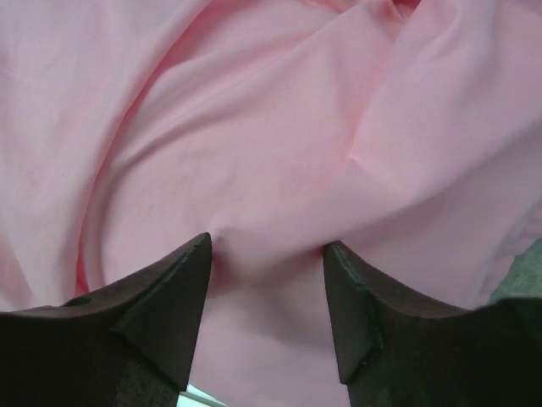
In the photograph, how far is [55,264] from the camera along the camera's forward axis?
0.521 ft

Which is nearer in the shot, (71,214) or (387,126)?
(387,126)

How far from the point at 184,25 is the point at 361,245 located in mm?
126

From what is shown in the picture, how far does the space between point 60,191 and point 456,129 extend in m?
0.170

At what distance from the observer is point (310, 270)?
0.149m

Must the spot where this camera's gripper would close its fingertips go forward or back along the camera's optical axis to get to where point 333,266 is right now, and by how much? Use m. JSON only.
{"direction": "back", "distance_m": 0.027}

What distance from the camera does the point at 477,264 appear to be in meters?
0.149

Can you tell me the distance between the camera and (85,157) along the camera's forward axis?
0.149 meters

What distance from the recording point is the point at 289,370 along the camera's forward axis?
180 mm

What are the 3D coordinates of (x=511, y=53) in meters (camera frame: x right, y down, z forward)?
(0.090, -0.057, 0.127)

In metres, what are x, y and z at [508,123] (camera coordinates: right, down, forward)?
(0.086, -0.029, 0.123)

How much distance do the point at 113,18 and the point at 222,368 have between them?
0.615 ft

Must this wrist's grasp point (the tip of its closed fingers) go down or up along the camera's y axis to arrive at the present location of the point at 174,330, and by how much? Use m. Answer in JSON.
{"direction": "down", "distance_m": 0.020}

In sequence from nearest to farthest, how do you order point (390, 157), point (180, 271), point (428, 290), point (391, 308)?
point (391, 308), point (180, 271), point (390, 157), point (428, 290)

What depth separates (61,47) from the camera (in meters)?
0.166

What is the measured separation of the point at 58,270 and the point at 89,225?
2.6cm

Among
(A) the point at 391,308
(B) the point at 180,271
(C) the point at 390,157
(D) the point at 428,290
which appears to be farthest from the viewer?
(D) the point at 428,290

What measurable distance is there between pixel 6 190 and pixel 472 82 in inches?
8.35

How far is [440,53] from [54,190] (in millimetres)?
174

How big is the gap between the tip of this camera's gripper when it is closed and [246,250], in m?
0.010

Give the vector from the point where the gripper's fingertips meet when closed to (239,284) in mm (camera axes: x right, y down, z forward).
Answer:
(-13, 20, 5)

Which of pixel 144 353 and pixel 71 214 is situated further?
pixel 71 214

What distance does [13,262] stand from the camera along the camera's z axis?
0.564 feet

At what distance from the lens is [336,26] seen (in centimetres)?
14.4

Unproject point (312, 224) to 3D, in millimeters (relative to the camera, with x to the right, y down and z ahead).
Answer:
(14, 9, 134)

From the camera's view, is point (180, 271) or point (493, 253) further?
point (493, 253)

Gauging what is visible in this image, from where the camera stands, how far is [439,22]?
0.127 m
